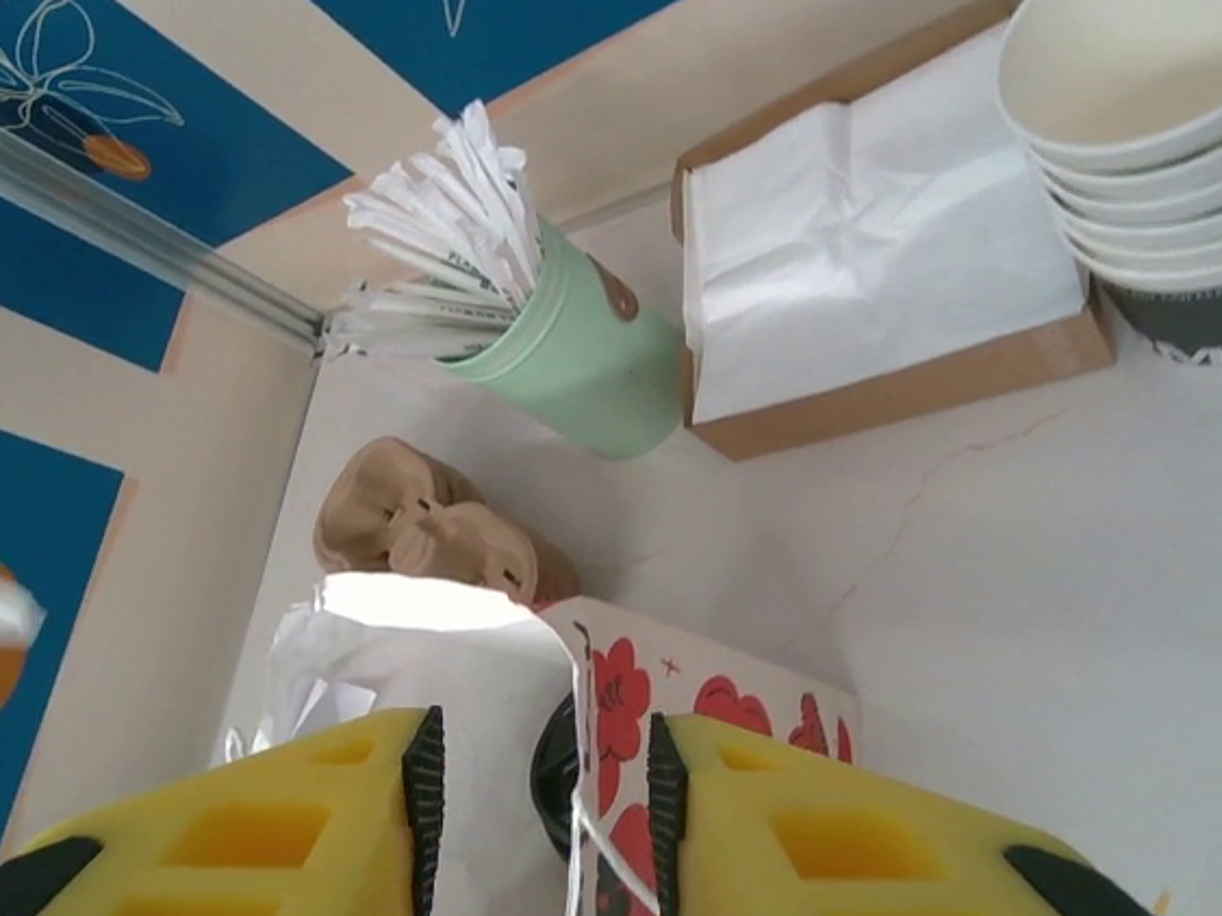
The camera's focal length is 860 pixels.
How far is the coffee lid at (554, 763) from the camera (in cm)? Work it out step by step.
Physical span ≈ 5.7 cm
Edges: (554, 710), (554, 847)
Span in pixels = 847 - 710 = 137 px
Depth = focal length × physical span / span in pixels = 860 × 5.7 / 137 = 35.8 cm
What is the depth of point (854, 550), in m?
0.454
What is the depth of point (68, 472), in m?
0.800
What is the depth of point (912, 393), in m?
0.434
